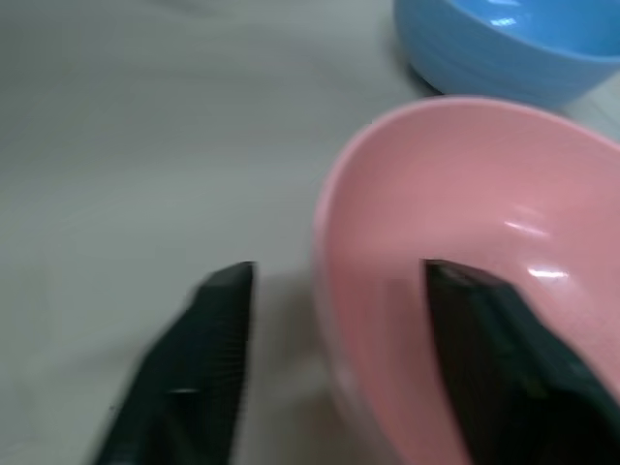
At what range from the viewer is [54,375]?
0.107 m

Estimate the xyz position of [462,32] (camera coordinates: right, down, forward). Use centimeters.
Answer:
(7.2, -9.1, 17.2)

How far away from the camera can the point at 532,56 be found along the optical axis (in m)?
0.167

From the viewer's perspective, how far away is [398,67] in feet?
0.772

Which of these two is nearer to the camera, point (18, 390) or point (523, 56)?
point (18, 390)

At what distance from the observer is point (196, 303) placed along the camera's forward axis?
0.077 m

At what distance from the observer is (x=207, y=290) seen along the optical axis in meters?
0.081

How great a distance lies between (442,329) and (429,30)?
0.156 meters

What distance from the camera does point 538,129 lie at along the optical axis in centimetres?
14.7

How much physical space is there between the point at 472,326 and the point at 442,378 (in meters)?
0.024

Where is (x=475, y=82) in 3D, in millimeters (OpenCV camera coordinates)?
(86, -75, 190)

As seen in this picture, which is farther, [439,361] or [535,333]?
[439,361]

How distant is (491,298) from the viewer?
72mm

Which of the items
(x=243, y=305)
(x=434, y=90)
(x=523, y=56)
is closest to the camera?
(x=243, y=305)

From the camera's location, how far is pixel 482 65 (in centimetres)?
17.9

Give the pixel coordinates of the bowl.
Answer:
[466, 242]

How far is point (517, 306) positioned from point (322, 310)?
0.038 meters

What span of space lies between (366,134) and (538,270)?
0.346 ft
